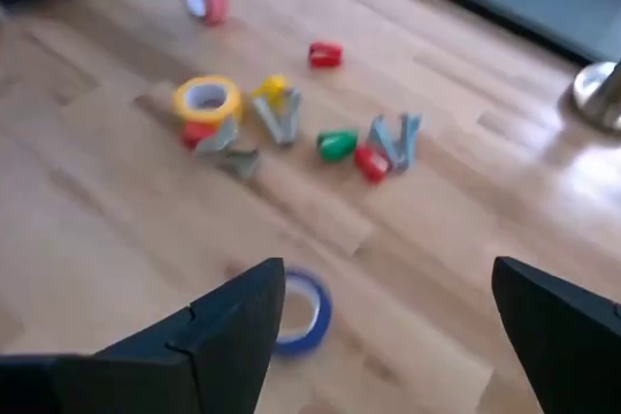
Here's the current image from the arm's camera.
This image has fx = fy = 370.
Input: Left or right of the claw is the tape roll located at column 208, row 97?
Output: left
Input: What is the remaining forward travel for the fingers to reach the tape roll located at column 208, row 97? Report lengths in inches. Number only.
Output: 11.9
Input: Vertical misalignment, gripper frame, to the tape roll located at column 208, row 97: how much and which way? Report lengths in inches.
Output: 1.0 up
